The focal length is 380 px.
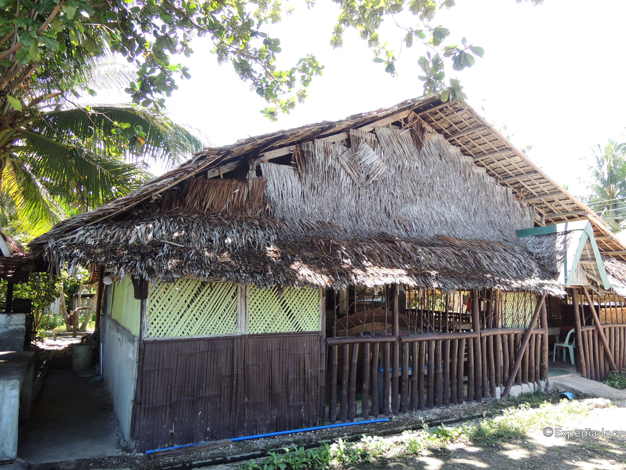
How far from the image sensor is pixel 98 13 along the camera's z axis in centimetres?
460

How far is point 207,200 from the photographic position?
586cm

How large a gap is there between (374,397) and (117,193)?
20.8ft

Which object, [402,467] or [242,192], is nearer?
[402,467]

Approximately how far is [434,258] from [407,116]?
312 centimetres

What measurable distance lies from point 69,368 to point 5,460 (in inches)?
240

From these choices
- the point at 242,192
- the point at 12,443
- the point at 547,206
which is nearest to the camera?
the point at 12,443

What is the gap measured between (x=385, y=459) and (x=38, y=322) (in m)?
13.3

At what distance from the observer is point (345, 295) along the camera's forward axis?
1002 centimetres

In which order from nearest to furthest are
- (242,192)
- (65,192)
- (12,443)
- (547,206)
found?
(12,443)
(242,192)
(65,192)
(547,206)

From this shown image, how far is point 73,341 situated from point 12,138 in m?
8.89

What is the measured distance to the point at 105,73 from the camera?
8.57 m

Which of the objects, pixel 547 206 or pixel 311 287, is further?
pixel 547 206

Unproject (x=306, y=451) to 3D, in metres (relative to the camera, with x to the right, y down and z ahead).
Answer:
(-0.07, 2.53, 4.45)

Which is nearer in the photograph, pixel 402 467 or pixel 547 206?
pixel 402 467

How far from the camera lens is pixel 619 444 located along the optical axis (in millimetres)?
5340

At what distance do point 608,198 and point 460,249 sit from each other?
19.3 m

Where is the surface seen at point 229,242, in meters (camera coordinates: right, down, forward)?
(-1.15, 0.10, 5.25)

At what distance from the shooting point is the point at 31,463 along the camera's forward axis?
14.3 feet

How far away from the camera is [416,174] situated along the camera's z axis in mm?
7941

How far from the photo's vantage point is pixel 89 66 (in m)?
7.60

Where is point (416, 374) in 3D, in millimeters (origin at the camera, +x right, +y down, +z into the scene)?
(1790, 2401, 6578)

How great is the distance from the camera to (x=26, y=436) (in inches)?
201
